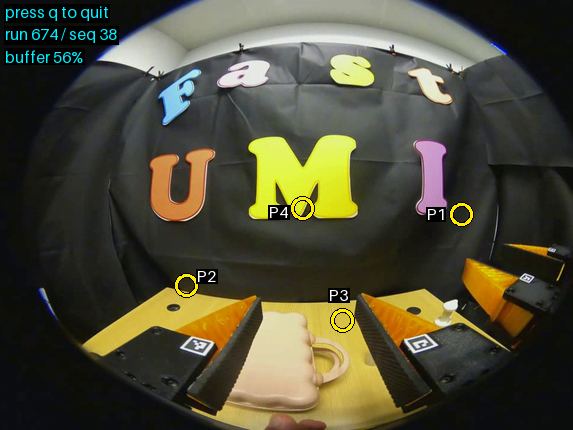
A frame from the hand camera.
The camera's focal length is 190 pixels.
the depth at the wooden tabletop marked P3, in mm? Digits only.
456
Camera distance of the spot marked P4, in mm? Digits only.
581
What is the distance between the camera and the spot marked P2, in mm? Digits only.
640
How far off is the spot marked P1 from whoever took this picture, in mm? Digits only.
509
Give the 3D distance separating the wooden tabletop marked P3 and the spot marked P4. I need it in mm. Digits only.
408
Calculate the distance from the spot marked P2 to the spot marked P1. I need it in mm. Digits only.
1151
